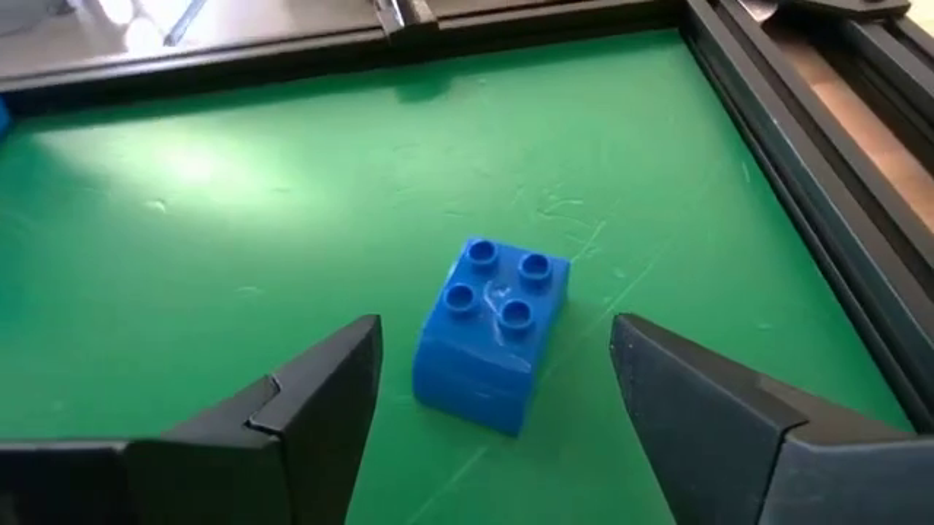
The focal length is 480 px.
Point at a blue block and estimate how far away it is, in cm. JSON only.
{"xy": [493, 334], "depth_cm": 12.6}
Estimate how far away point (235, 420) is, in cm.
6.1
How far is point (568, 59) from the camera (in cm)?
24.1
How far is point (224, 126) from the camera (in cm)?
24.7
